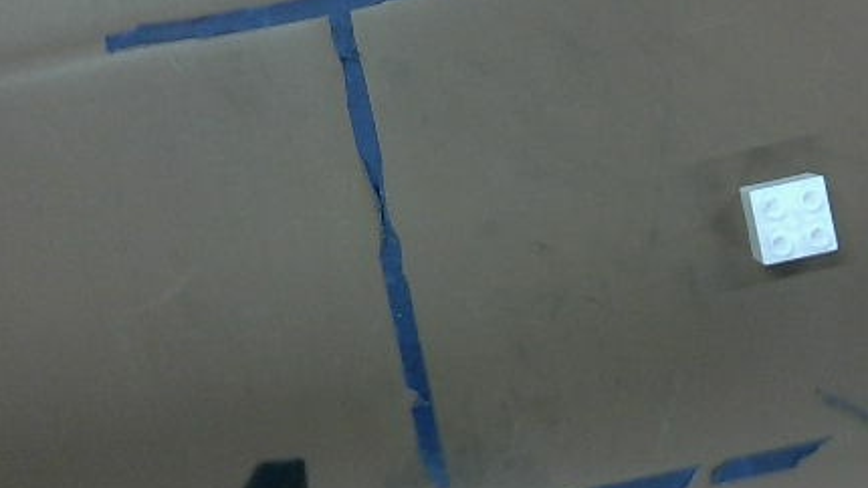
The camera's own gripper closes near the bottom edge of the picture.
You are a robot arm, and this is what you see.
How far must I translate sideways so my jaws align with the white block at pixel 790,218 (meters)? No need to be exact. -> 0.10 right
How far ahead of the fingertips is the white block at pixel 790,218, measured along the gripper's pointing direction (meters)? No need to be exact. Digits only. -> 0.23
